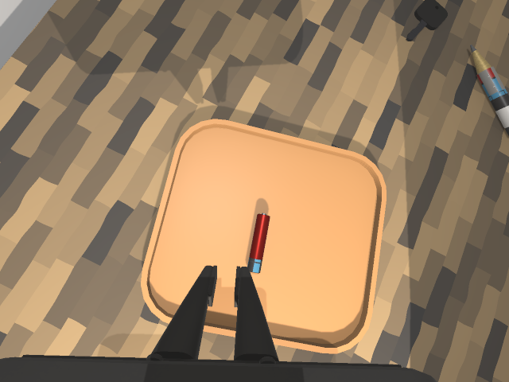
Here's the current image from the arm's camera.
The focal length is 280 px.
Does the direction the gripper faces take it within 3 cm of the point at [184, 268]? no
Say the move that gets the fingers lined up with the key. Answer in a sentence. Along its own axes, the gripper should go toward the key by 18.5 cm to the right and 12.8 cm up.
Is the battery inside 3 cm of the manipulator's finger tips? no
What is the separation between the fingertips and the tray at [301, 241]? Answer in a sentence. The gap between the jaw tips and the tray is about 10.4 cm.
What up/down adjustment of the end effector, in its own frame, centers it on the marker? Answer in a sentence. The tool-frame vertical offset from the gripper line to the marker comes out to 6.7 cm up.
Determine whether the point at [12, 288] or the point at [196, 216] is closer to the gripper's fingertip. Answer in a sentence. Checking the point at [12, 288] against the point at [196, 216], the one nearer my gripper is the point at [196, 216].
